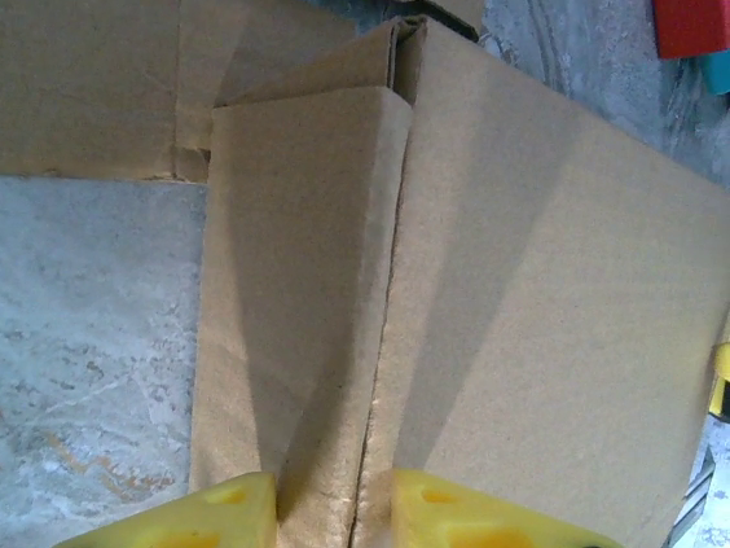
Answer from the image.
Question: Is a left pan the correct fix for the red block at 691,22 being off-centre?
Answer: no

Question: Would nudging the camera rightward bring the red block at 691,22 closer to the middle of the view?
Answer: yes

